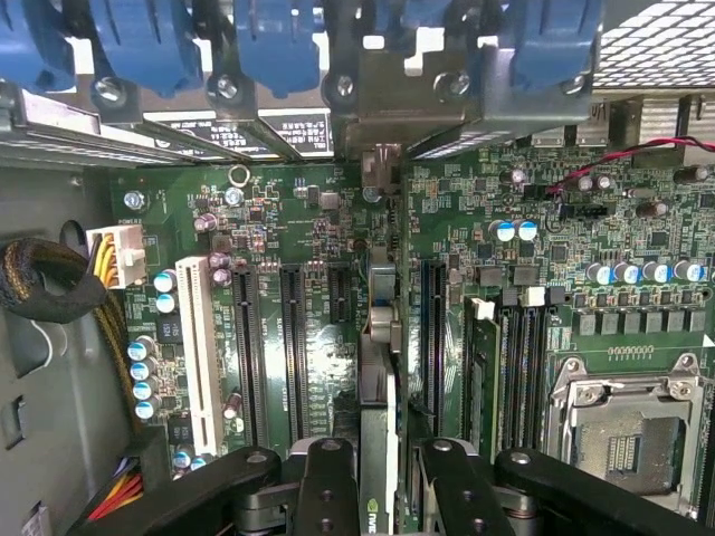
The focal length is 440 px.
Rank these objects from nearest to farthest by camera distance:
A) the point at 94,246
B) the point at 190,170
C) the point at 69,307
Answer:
the point at 69,307 → the point at 94,246 → the point at 190,170

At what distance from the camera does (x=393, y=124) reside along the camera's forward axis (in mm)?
91

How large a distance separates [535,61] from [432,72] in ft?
0.058

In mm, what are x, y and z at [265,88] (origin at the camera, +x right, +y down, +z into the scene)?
(-16, -32, 75)

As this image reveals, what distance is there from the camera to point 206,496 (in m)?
0.084

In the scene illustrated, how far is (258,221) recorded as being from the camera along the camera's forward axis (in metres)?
0.187

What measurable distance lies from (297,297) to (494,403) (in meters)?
0.094

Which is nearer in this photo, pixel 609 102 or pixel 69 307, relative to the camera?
pixel 69 307

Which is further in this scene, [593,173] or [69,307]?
[593,173]

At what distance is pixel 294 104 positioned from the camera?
78mm

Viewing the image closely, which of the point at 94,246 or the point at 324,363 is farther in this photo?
the point at 324,363

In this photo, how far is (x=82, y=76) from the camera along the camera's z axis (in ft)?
0.238

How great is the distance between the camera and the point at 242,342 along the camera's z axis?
19.4 centimetres

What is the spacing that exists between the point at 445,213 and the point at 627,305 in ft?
0.314

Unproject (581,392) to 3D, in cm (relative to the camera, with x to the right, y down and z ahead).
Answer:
(10.4, 5.5, 20.2)

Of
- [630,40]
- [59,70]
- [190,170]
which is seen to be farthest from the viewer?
[190,170]

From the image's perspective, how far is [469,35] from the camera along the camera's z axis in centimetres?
7.3

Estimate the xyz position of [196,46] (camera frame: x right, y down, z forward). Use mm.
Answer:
(-25, -35, 68)

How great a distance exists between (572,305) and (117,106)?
0.630ft

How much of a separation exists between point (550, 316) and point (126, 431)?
7.86 inches

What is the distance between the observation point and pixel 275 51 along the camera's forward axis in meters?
0.064

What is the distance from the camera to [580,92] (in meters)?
0.078

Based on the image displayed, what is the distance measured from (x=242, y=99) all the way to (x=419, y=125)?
0.120ft
